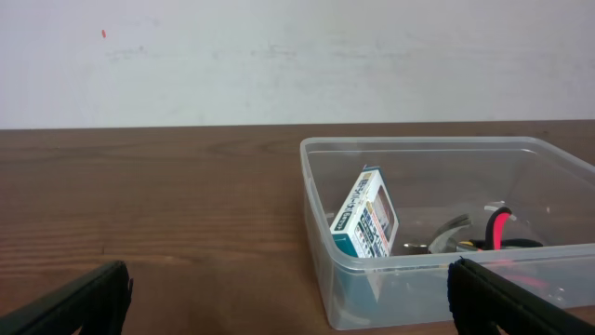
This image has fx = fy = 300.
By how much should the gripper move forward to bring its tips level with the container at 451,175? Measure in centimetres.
27.9 cm

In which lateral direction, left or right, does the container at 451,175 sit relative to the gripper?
right

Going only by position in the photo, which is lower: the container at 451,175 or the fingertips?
the fingertips

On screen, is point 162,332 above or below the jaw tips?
below

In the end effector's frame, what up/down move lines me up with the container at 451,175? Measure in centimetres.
down: 11.0 cm

